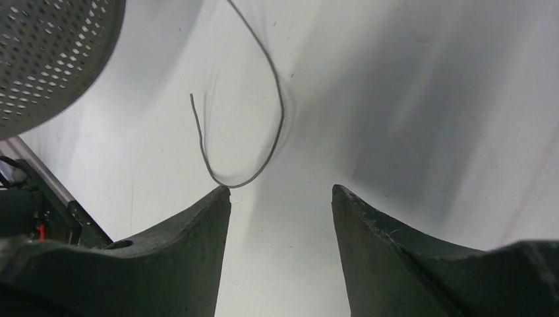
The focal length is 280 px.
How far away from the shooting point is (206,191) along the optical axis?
0.217 m

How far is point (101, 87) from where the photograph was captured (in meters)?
0.304

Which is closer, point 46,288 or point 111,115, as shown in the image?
point 46,288

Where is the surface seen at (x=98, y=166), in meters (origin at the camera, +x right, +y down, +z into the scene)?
(-0.198, 0.007, 0.304)

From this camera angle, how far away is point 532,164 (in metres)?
0.117

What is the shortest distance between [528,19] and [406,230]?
0.357 feet

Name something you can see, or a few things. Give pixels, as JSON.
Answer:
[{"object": "cable", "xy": [281, 100]}]

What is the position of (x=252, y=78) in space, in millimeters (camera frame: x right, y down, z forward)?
(-21, -56, 196)

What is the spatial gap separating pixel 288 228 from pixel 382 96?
3.74 inches

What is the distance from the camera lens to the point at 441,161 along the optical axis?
0.442ft

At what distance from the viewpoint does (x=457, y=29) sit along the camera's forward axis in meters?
0.133

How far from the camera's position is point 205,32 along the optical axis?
221 millimetres

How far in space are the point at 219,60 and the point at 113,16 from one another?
73 millimetres

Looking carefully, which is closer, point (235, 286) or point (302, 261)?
point (302, 261)

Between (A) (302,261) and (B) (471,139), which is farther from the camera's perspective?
(A) (302,261)

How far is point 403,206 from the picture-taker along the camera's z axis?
0.143m

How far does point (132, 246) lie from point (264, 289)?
134 mm

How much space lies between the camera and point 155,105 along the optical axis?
25.2cm
